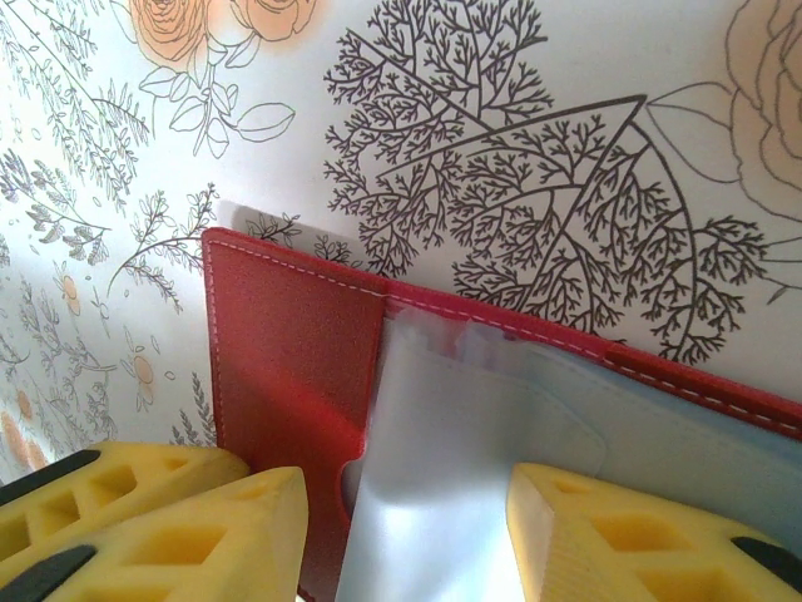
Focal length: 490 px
TCP approach distance the wallet: 1.4 cm.
delta to the red card holder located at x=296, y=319 (gripper frame): 2.7 cm left, then 1.8 cm up, then 3.5 cm forward.
wrist-cam TCP alignment to the wallet: 0.0 cm left, then 1.1 cm up.
